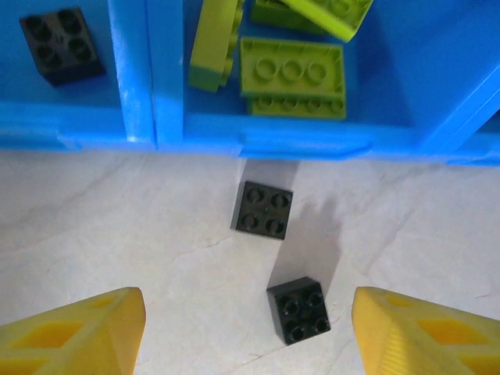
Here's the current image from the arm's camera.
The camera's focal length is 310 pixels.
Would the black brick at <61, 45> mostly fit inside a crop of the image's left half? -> Yes.
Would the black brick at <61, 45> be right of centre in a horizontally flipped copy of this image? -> Yes.
